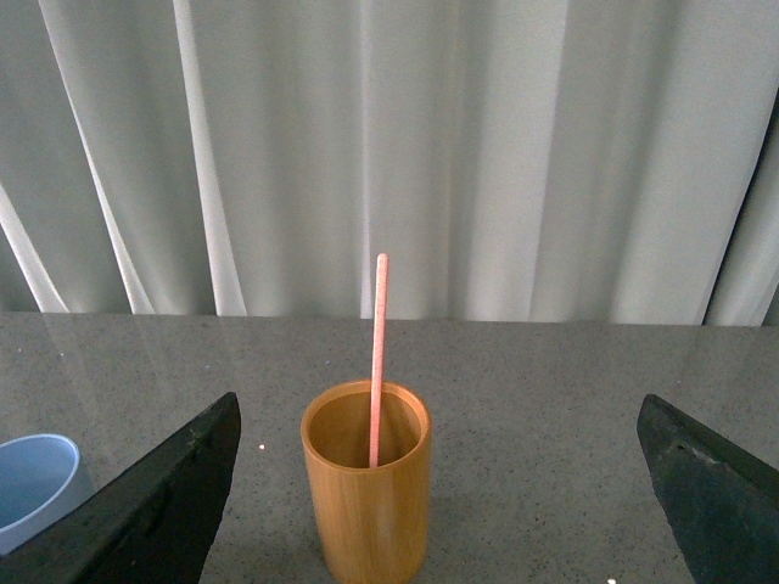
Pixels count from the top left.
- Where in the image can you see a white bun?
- White bun not found
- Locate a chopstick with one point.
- x=379, y=355
